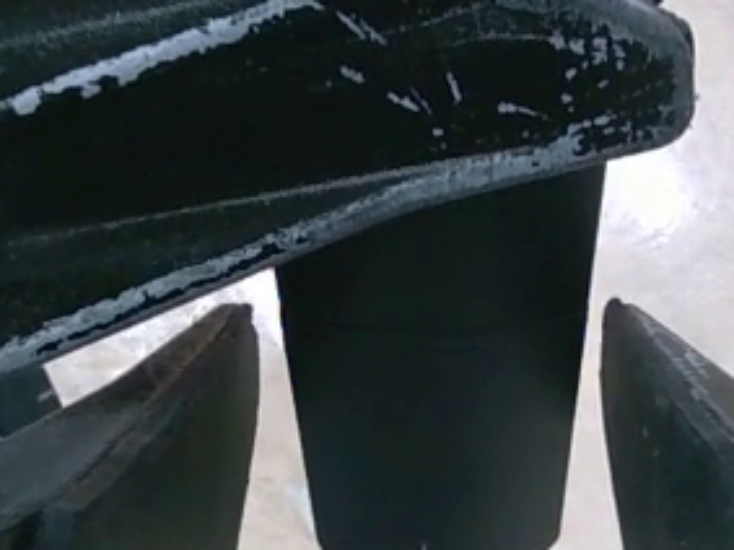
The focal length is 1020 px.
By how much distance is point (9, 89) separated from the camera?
0.084 meters

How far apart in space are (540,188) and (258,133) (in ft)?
0.114

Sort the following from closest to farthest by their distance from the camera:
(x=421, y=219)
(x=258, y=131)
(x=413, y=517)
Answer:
(x=258, y=131)
(x=421, y=219)
(x=413, y=517)

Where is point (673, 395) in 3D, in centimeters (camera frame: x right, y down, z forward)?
(3.2, 1.2, 10.4)

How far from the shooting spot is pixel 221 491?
0.128 meters

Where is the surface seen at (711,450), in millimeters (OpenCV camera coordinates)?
(31, 15, 90)

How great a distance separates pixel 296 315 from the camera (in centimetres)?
12.8

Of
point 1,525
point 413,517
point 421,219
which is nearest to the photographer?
point 1,525

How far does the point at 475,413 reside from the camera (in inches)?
5.25

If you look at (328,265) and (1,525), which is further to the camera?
(328,265)

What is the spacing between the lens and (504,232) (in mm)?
115

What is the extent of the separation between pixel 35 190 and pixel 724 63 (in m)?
0.328

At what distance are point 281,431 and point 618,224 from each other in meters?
0.151

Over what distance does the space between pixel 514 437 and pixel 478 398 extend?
10 millimetres

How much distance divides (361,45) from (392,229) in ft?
0.104

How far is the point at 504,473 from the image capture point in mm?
142

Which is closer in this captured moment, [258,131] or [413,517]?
[258,131]

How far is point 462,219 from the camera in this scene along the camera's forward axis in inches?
4.45

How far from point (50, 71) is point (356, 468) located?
0.078m

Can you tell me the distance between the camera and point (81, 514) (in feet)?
0.261

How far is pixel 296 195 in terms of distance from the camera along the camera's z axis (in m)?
0.097

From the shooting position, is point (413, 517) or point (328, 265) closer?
point (328, 265)

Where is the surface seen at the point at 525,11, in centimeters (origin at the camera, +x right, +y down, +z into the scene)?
(1.3, -2.2, 8.4)
